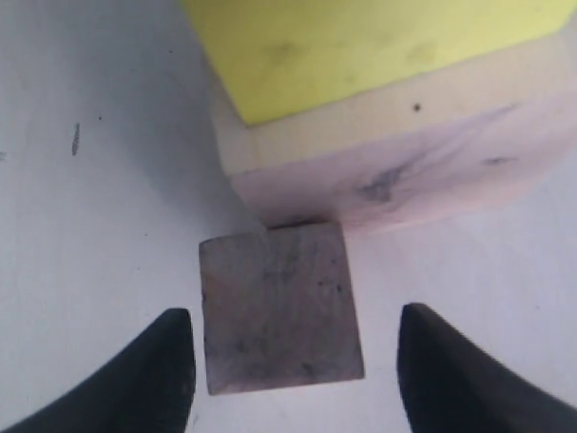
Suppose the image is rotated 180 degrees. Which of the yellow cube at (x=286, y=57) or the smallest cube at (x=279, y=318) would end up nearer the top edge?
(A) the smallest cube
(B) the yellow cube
(A) the smallest cube
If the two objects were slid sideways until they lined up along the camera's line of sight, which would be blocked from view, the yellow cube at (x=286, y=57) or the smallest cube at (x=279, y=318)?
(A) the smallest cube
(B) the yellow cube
(A) the smallest cube
